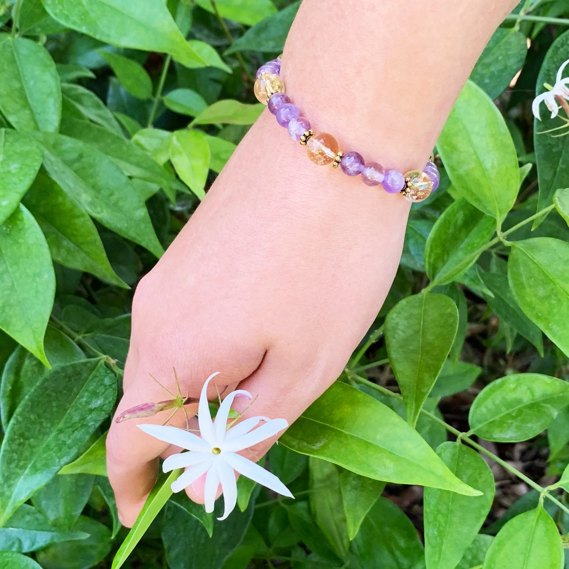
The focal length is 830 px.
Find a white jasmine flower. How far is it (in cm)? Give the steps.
Position in the image: (219, 451)
Edge pixels: (138, 425), (292, 494)
Apparent size = √((292 - 138)² + (494 - 425)²) = 169 px
Physical size ≈ 5.0 cm
Distance = focal length × physical size / apparent size = 830 × 5.0 / 169 = 24.6 cm
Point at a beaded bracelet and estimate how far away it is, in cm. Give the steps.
Position in the image: (329, 145)
Edge pixels: (254, 87), (425, 198)
Apparent size = √((425 - 254)² + (198 - 87)²) = 204 px
Physical size ≈ 6.1 cm
Distance = focal length × physical size / apparent size = 830 × 6.1 / 204 = 24.8 cm
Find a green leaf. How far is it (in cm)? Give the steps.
Position in the image: (368, 441)
Edge pixels: (303, 413), (477, 492)
Apparent size = √((477 - 303)² + (492 - 413)²) = 191 px
Physical size ≈ 6.1 cm
Distance = focal length × physical size / apparent size = 830 × 6.1 / 191 = 26.5 cm
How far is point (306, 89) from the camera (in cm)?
24.8
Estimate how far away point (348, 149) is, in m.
0.246
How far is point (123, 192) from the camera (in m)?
0.310
